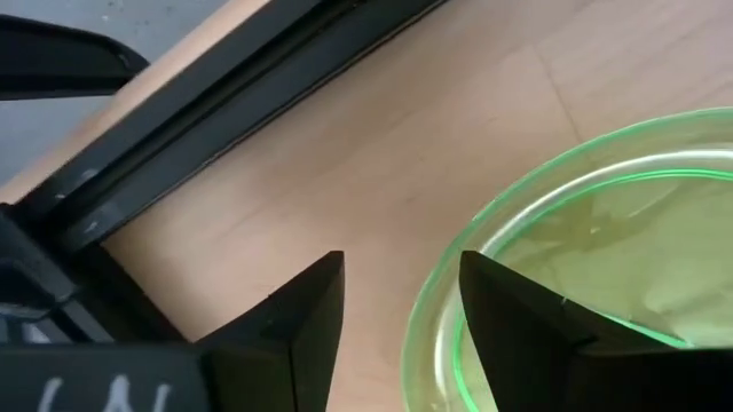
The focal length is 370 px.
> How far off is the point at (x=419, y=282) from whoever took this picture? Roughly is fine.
5 inches
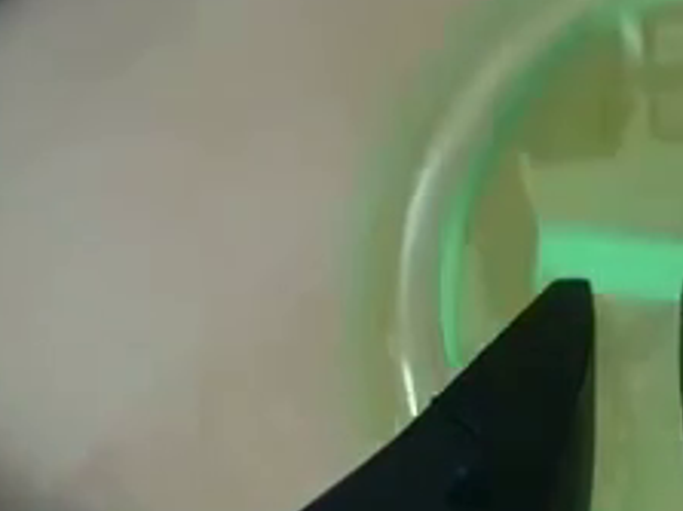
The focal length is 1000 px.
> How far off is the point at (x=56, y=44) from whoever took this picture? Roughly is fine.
7 inches
